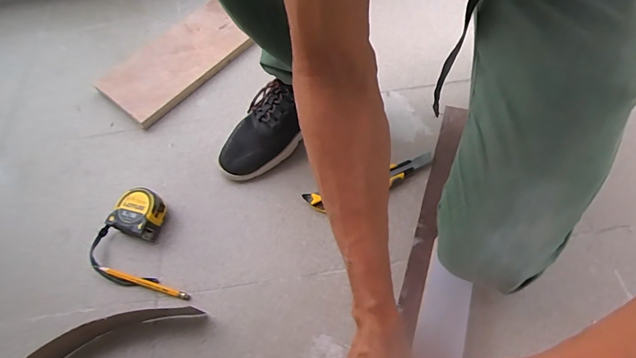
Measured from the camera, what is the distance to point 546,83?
0.353 meters

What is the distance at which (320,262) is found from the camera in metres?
0.507

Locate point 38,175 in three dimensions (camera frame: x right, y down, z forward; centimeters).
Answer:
(-46.3, -0.7, 60.8)

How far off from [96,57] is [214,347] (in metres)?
0.612

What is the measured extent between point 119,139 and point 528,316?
67.3cm

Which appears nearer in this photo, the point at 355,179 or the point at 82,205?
the point at 355,179

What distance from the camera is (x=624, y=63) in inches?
13.18

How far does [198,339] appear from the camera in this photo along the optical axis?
465 millimetres

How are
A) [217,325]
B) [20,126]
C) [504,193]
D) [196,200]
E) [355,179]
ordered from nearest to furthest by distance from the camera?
[355,179] → [504,193] → [217,325] → [196,200] → [20,126]

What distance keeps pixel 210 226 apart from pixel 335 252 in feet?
0.630

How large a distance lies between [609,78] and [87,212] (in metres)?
0.687

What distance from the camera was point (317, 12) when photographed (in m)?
0.247

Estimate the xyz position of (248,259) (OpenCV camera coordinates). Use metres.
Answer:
(-0.099, 0.114, 0.524)

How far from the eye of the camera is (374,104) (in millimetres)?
313

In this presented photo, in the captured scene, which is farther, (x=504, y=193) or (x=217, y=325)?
(x=217, y=325)

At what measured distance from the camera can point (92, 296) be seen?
510 millimetres

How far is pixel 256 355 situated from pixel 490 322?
29.6 centimetres

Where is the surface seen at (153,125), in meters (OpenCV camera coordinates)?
(-0.287, -0.093, 0.639)

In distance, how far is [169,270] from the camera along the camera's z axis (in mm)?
515

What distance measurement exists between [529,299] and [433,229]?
0.142 m

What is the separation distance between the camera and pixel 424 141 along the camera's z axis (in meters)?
0.587

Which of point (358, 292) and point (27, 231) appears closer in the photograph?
point (358, 292)

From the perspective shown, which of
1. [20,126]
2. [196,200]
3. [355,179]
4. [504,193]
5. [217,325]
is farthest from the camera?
[20,126]
